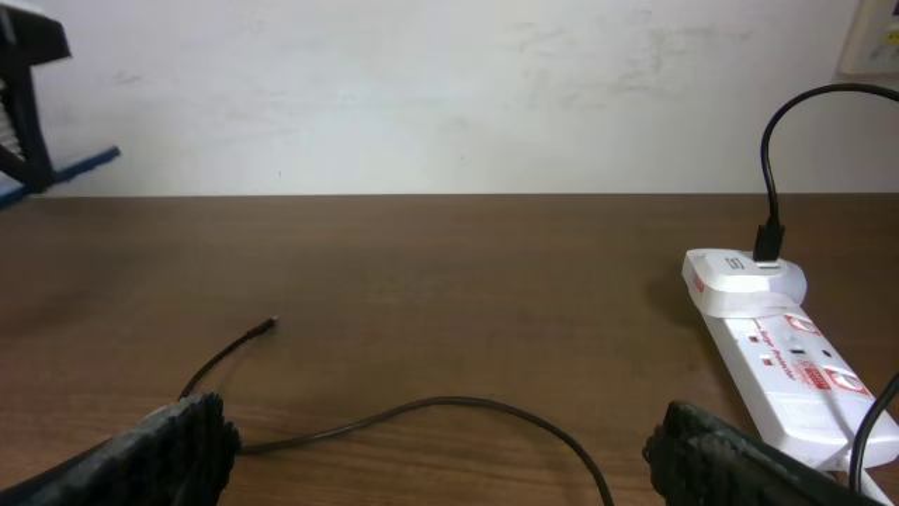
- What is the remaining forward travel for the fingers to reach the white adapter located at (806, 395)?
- Looks like 139 mm.
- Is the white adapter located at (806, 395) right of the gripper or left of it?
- Right, that's it.
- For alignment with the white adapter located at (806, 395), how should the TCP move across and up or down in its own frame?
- It's 215 mm right and 119 mm down in the gripper's frame.
